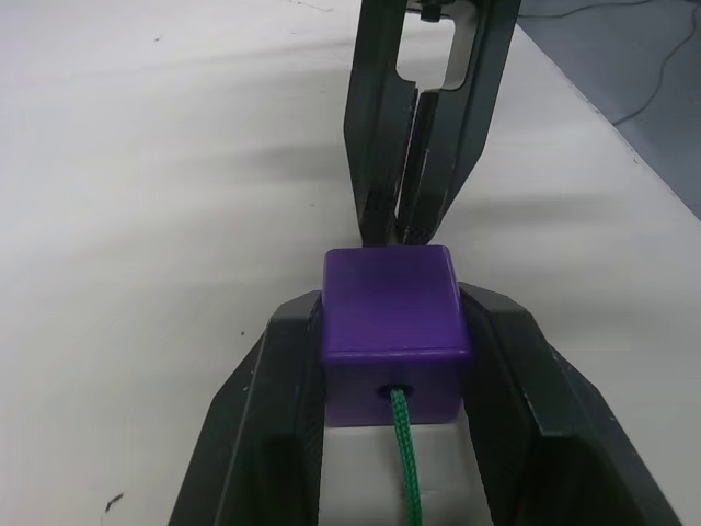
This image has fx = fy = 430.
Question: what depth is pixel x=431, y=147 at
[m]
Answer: It's roughly 0.098 meters from the lens.

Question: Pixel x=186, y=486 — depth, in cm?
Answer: 5.6 centimeters, roughly.

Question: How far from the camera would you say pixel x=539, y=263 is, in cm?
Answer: Looks like 11.9 centimeters.

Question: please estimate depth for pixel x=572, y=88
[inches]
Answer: Around 7.2 inches.

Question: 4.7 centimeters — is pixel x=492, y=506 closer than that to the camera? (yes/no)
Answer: no

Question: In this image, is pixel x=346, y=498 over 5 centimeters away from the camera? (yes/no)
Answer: yes

